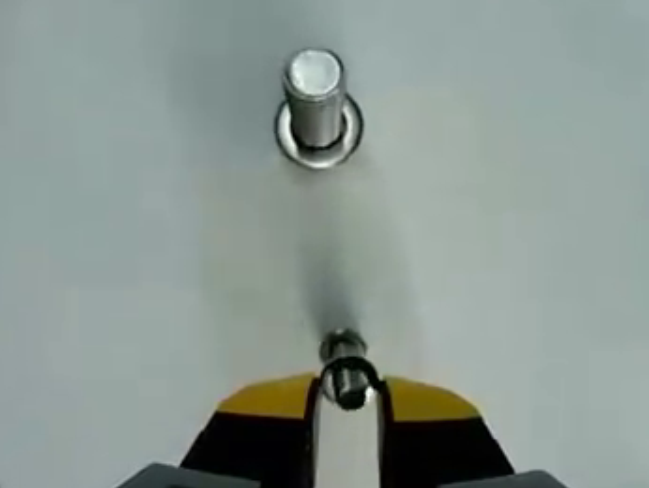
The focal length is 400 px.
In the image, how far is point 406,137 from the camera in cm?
17.1

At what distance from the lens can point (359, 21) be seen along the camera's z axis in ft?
0.566

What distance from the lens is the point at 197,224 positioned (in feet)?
0.561

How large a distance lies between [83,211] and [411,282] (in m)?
0.160

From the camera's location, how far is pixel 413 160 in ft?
0.562

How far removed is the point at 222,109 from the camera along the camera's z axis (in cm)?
17.2

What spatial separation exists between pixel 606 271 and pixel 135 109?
0.254 m

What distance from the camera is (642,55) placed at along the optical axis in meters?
0.173

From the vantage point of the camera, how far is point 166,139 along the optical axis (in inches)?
6.76

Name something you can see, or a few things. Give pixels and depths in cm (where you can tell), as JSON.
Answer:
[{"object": "small bolt", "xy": [342, 350]}, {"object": "large bolt", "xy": [319, 106], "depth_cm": 11.1}]

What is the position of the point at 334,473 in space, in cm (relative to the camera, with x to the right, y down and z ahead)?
(0.4, 11.1, 16.9)

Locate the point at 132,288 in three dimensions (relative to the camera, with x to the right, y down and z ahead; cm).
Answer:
(-9.0, 2.2, 17.1)

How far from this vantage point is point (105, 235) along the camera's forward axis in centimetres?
17.1

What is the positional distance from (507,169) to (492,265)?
0.150 feet

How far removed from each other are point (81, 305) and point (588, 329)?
0.840 ft
